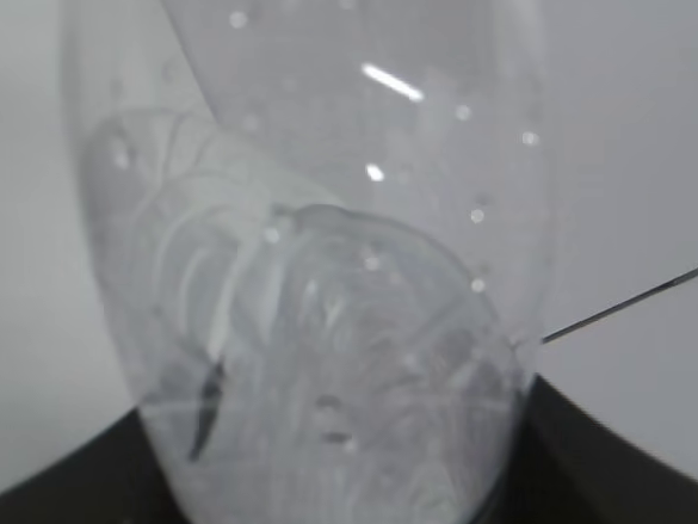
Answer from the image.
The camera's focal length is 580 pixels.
What distance is the point at 544,272 from the camera at, in mm? Roughly is fine. 389 millimetres
Depth check: which is nearer the camera, the point at 99,258 or the point at 548,338? the point at 99,258
How far from the camera would you say the point at 31,7 is, in mm? Roughly is fine. 350 millimetres
